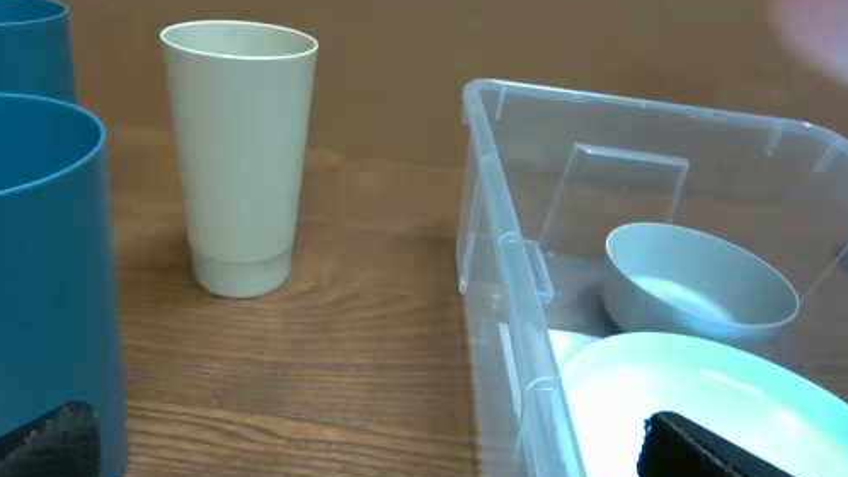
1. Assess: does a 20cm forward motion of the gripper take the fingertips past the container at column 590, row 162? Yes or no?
no
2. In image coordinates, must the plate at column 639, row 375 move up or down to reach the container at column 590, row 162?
up
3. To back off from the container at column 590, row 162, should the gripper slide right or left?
left
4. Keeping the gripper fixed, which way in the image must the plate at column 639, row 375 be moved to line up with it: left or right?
left
